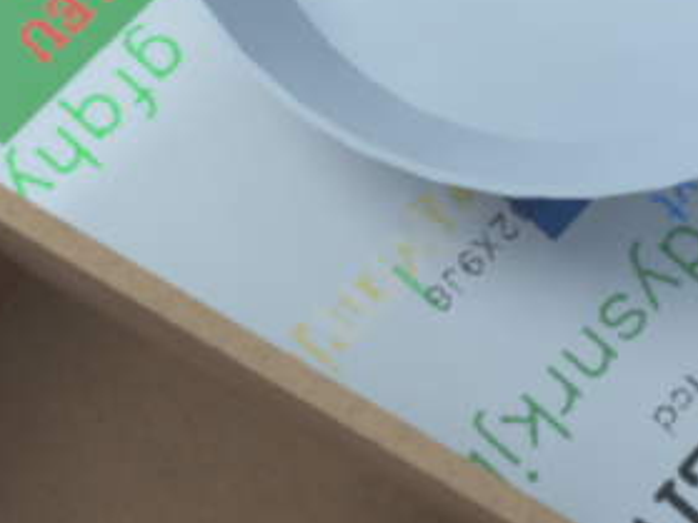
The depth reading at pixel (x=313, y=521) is 531 mm.
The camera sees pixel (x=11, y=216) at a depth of 383 mm.
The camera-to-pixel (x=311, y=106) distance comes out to 514 mm.
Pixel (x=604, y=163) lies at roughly 518 mm from the camera.
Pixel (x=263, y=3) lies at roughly 546 mm from the camera.
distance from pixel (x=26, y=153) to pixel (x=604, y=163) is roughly 168 mm
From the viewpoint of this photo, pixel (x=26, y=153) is 566 mm away.
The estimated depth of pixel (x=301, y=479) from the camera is 534 mm.
